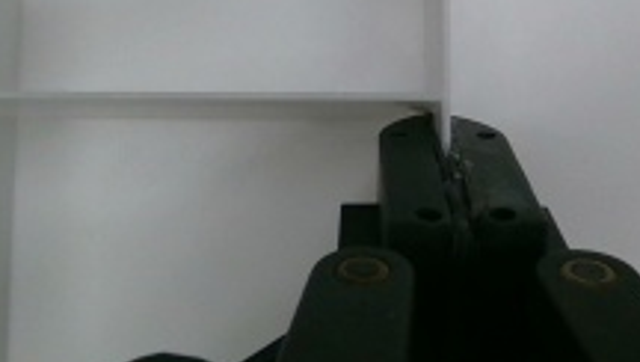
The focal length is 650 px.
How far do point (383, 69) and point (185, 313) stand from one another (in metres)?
0.07

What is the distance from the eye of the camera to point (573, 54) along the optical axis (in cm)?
15.6

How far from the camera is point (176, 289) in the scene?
0.516ft

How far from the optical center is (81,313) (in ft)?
0.52

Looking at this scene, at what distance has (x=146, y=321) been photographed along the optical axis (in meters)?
0.16

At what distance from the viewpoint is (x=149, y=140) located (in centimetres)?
15.6

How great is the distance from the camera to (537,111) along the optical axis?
0.16m

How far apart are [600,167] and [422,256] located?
0.10m

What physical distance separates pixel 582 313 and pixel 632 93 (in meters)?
0.11

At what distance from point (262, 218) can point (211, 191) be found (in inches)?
0.53

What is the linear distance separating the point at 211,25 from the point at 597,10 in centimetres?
9.6

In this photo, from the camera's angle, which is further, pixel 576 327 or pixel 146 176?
pixel 146 176

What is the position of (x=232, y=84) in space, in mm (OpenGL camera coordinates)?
(-21, 23, -157)

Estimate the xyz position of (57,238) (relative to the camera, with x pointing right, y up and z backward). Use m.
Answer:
(-0.061, -0.013, -0.158)

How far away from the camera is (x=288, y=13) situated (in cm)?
15.5

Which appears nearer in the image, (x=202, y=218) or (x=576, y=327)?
(x=576, y=327)

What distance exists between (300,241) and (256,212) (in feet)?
0.04

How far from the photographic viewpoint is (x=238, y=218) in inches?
6.14

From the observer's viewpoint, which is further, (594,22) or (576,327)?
(594,22)

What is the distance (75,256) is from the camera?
15.8 cm

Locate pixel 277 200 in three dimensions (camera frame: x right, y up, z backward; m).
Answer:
(-0.010, -0.004, -0.155)
